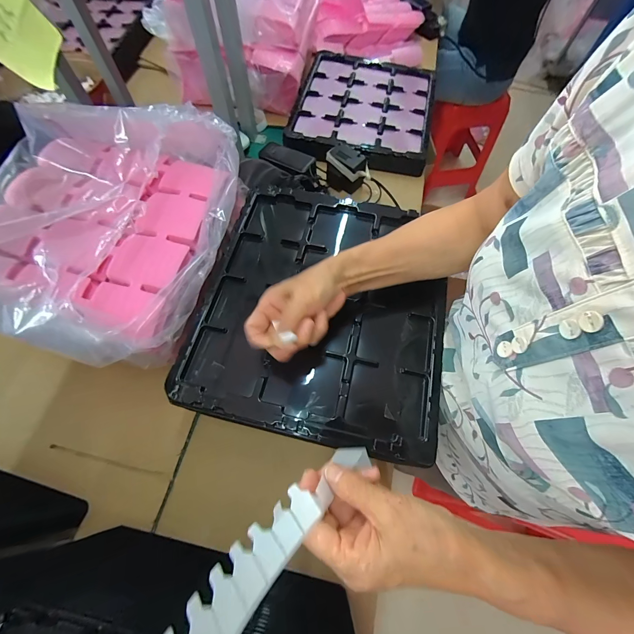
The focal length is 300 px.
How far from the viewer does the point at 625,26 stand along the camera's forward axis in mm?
193

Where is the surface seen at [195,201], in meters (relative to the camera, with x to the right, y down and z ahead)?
(-0.183, -0.174, 0.455)

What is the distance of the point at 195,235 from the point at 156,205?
83mm

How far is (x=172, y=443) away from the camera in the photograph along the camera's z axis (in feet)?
1.564

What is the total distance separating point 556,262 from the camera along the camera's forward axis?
0.199 m

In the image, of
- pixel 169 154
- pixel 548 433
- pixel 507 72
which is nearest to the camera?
pixel 548 433

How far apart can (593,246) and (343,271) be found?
226 millimetres

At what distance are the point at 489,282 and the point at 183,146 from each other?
0.495 m

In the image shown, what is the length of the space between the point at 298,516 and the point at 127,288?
13.78 inches

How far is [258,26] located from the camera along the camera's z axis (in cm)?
66.4

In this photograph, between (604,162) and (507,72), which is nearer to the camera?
(604,162)

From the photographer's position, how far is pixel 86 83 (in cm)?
82.5

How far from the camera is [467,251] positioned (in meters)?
0.364

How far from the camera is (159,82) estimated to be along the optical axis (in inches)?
35.57

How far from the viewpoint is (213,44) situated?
737 mm

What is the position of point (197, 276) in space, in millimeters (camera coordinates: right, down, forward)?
(-154, -52, 389)

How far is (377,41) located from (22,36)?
96.9cm

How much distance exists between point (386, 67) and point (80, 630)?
1.132 m

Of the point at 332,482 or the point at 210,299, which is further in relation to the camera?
the point at 210,299

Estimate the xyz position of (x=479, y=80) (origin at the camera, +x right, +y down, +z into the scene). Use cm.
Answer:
(59.7, -86.9, 111.0)

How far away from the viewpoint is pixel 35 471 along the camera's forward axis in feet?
1.450

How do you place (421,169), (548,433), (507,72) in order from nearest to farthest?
(548,433)
(421,169)
(507,72)

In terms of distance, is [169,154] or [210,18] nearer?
[169,154]
